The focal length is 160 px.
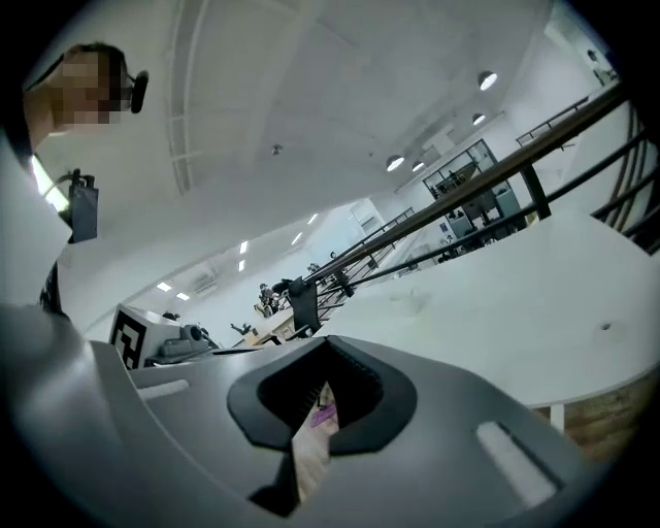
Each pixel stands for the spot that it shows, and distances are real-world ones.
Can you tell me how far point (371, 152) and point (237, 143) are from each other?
3.631 metres

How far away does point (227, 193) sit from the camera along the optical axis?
2338 mm

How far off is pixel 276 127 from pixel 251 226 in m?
1.826

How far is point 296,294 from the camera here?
175.1 centimetres

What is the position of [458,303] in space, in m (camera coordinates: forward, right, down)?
(0.367, 0.374, 0.119)

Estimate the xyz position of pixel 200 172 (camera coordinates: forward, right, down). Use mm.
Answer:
(1952, -2145, -1505)

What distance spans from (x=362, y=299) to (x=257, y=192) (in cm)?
282.1

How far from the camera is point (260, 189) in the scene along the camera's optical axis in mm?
2684

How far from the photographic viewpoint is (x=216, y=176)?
7.181 ft

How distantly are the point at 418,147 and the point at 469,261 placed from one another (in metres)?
6.458

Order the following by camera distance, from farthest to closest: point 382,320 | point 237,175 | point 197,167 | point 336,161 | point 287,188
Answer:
point 336,161 > point 287,188 > point 237,175 > point 197,167 > point 382,320

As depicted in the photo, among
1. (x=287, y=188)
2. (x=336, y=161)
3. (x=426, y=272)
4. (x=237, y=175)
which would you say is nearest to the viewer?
(x=426, y=272)

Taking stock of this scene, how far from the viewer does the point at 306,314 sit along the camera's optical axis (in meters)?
1.576

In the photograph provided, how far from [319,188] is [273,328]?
3.160m

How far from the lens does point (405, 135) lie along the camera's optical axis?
12.814 ft

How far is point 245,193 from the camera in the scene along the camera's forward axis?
8.295 ft

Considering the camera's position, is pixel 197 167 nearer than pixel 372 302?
No

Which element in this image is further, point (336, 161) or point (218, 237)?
point (336, 161)

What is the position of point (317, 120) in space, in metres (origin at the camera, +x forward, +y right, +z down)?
(2.373, -0.226, -2.737)

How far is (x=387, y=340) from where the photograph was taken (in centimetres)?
43.9

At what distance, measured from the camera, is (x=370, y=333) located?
528mm

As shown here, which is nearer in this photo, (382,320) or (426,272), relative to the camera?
(382,320)

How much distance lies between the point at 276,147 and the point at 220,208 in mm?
1378
